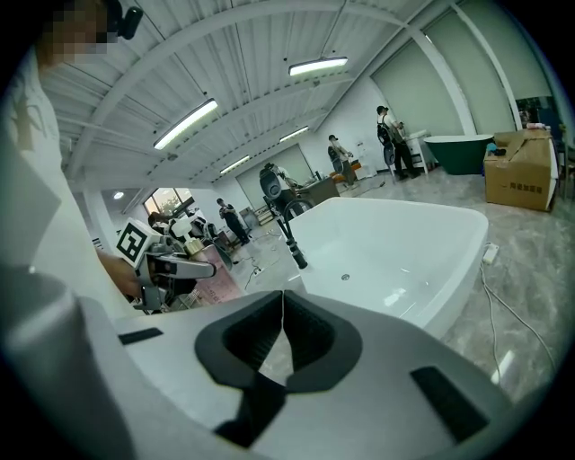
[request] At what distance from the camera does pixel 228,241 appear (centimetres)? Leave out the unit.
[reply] 417.5
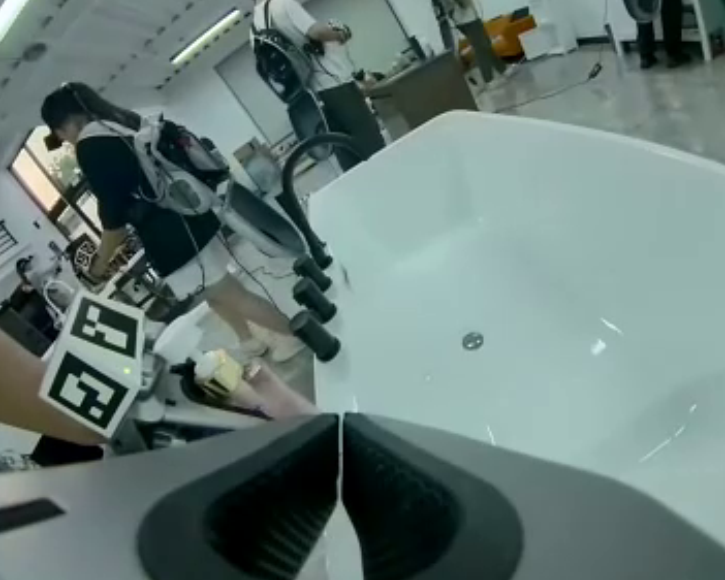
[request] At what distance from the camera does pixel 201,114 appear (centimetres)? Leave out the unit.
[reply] 396.9
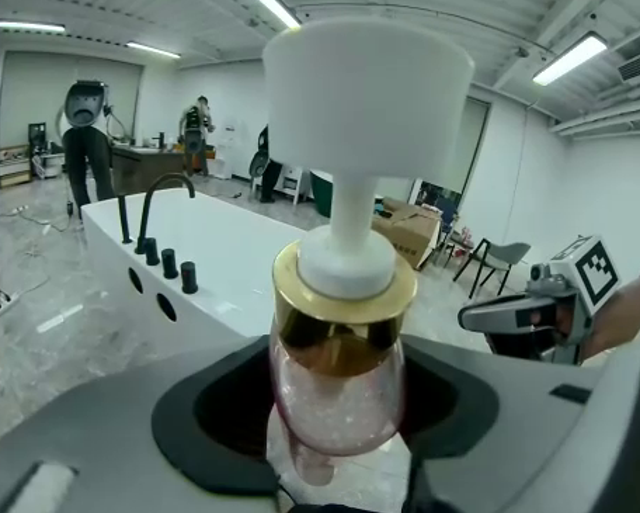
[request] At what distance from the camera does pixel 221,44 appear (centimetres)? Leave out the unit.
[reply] 278.3
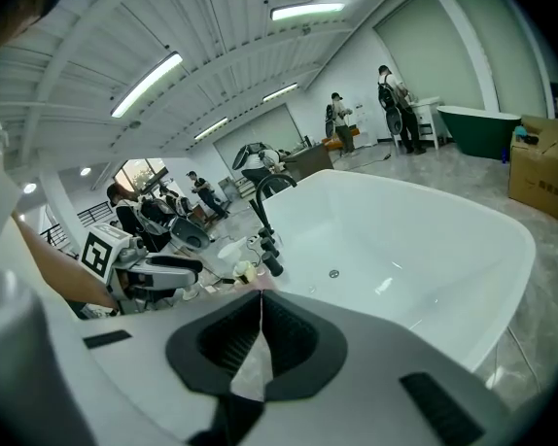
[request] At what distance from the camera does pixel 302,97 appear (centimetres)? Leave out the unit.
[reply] 405.7
